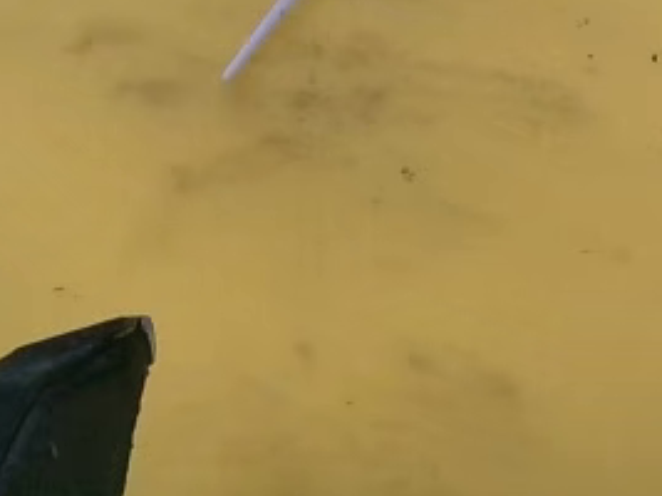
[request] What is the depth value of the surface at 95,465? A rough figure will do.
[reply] 89 mm
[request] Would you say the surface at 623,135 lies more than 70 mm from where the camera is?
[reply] yep
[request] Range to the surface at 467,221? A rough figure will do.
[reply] 166 mm
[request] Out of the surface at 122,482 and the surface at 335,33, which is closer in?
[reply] the surface at 122,482
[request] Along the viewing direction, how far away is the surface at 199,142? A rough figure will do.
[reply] 176 mm
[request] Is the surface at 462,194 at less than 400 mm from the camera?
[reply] yep
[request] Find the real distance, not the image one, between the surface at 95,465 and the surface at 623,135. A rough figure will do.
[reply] 116 mm
